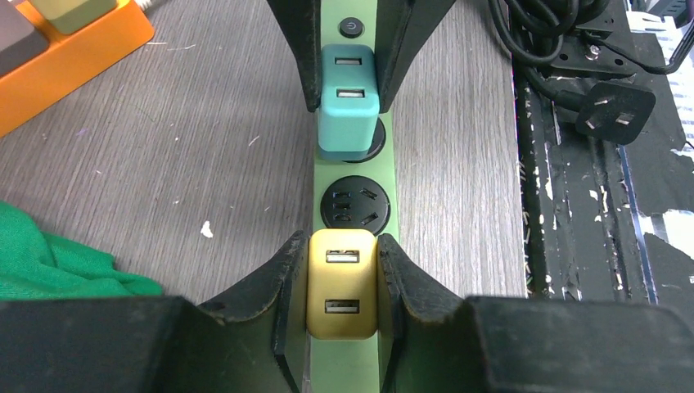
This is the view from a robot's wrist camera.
What distance along the pointing axis separates the jaws from the teal USB plug? Round it.
Answer: 4cm
tcp to the power button along the approach axis, how far
Round it.
Answer: 15cm
Give me the depth of the green strip at pixel (343, 359). Round it.
Answer: 16cm
Is the gripper's aim off the power button by no more than 3.6cm? Write 1 for yes and 0 for no.
Answer: 1
